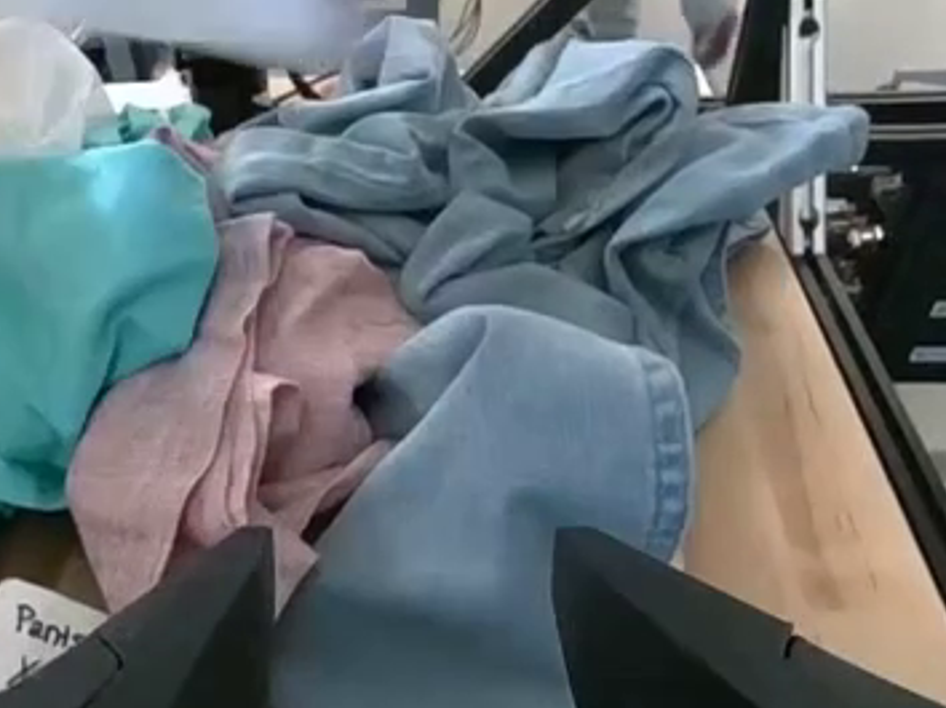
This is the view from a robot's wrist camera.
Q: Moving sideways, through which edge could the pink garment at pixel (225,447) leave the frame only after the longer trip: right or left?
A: right
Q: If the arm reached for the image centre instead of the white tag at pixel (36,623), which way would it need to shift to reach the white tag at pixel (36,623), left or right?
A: left
